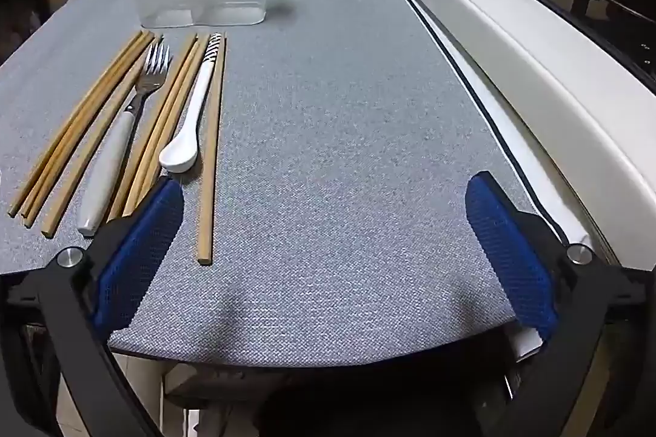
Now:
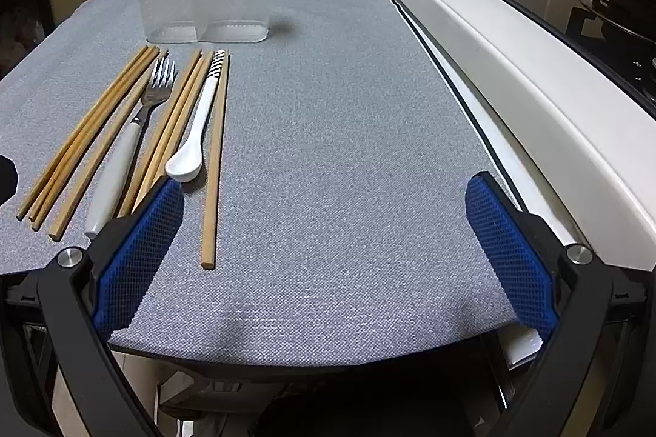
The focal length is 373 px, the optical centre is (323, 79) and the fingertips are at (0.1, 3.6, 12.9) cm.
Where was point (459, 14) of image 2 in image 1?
out of view
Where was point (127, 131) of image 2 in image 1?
[120, 120]
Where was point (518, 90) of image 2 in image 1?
[526, 70]
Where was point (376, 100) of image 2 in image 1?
[379, 82]
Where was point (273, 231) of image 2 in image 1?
[272, 223]
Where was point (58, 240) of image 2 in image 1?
[51, 237]
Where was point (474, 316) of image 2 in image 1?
[480, 312]
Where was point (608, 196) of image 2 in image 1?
[618, 181]
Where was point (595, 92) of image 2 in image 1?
[603, 74]
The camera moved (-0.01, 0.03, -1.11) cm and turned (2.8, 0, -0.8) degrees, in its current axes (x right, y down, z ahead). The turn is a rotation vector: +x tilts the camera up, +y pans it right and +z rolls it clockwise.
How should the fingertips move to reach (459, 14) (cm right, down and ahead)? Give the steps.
Same point in image 1: out of view, so can't triangulate
Estimated depth ≈ 33.2 cm
Right of the camera ≈ 12.9 cm
Down from the camera ≈ -6.2 cm
Offset = (right, down, depth) - fingertips = (12.9, -6.2, 33.2) - (0.1, 3.6, 12.9) = (12.8, -9.8, 20.3) cm
Between the fingers? no
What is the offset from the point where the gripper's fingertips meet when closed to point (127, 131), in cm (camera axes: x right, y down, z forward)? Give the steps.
Same point in image 1: (120, 120)
Lens distortion: too large to triangulate
Estimated depth ≈ 23.5 cm
Right of the camera ≈ -13.8 cm
Down from the camera ≈ 3.6 cm
Offset = (right, down, depth) - fingertips = (-13.8, 3.6, 23.5) - (0.1, 3.6, 12.9) = (-13.9, 0.0, 10.6) cm
Between the fingers? no
